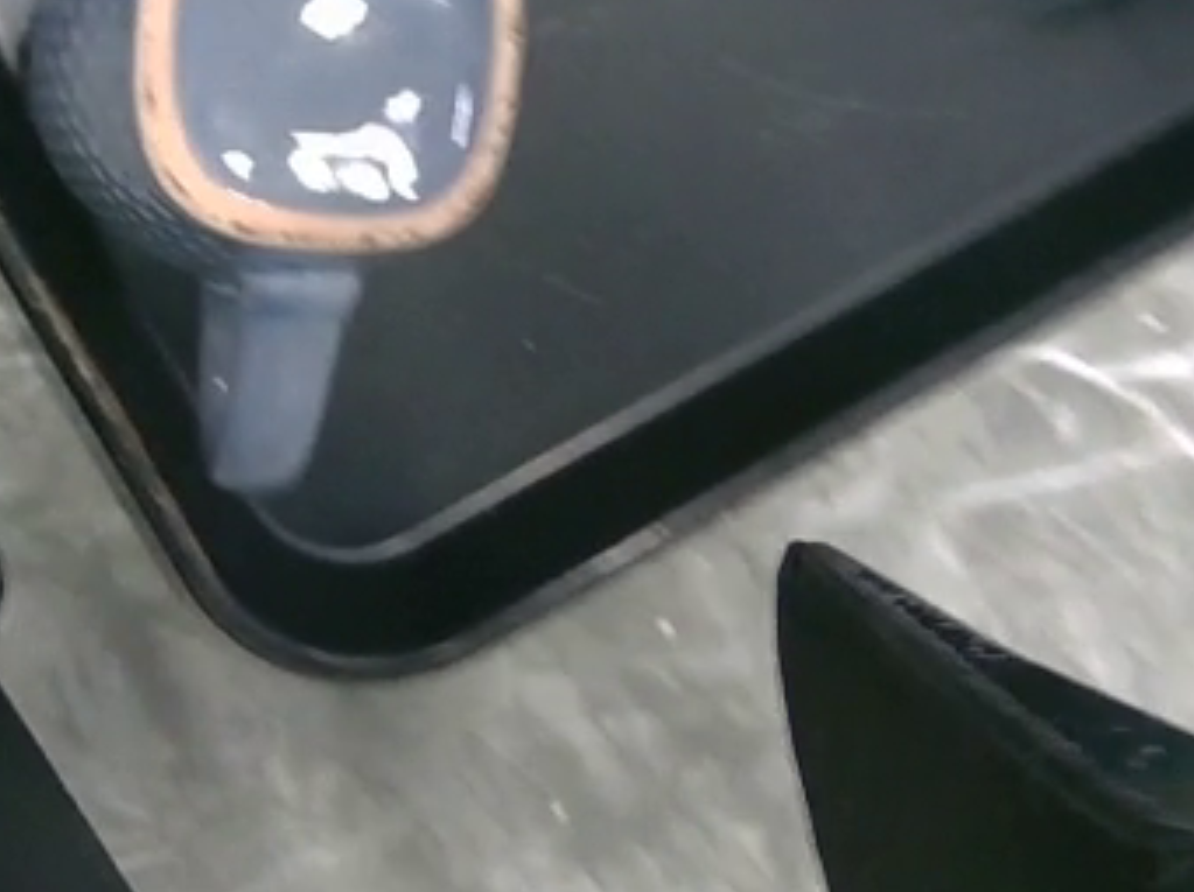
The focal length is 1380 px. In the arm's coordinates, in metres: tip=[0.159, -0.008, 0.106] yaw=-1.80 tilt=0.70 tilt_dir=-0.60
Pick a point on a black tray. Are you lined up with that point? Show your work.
Black tray: at (789, 362)
Spot straight below the gripper: (294, 455)
Gap right in the picture ~ 0.106 m
Gap up in the picture ~ -0.001 m
Picture right, in the arm's axes = (cos(yaw), sin(yaw)) = (cos(-1.80), sin(-1.80)) = (-0.227, -0.974)
Picture up, in the arm's axes = (-sin(yaw), cos(yaw)) = (0.974, -0.227)
Move = gap right * picture right + gap up * picture up = 0.106 * (-0.227, -0.974) + (-0.001) * (0.974, -0.227) = (-0.025, -0.103) m
Goal = tip + move = (0.159, -0.008) + (-0.025, -0.103) = (0.134, -0.111) m
Distance to move = sqrt((-0.025)**2 + (-0.103)**2) = 0.106 m
Lined up (within 0.02 m)? 0.106 >= 0.02, so no
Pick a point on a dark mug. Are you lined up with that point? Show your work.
Dark mug: at (327, 29)
Spot straight below the gripper: (294, 455)
Gap right in the picture ~ -0.002 m
Gap up in the picture ~ 0.057 m
Picture right, in the arm's axes = (cos(yaw), sin(yaw)) = (cos(-1.80), sin(-1.80)) = (-0.227, -0.974)
Picture up, in the arm's axes = (-sin(yaw), cos(yaw)) = (0.974, -0.227)
Move = gap right * picture right + gap up * picture up = -0.002 * (-0.227, -0.974) + 0.057 * (0.974, -0.227) = (0.056, -0.011) m
Goal = tip + move = (0.159, -0.008) + (0.056, -0.011) = (0.215, -0.019) m
Distance to move = sqrt(0.056**2 + (-0.011)**2) = 0.057 m
Lined up (within 0.02 m)? 0.057 >= 0.02, so no
